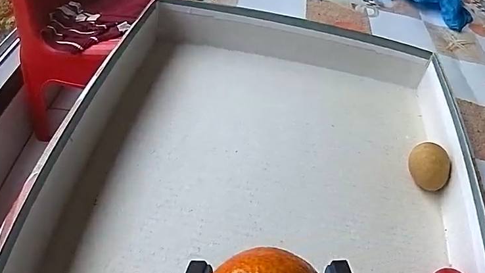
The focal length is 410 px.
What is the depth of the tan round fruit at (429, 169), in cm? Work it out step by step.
Real span ≈ 2.9 cm
Endpoints: (429, 141), (429, 193)
Span in pixels = 193 - 141 = 52 px
Depth = focal length · real span / span in pixels = 410 · 2.9 / 52 = 22.9 cm
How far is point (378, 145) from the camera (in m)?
0.245
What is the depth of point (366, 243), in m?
0.197
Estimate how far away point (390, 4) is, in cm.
39.6
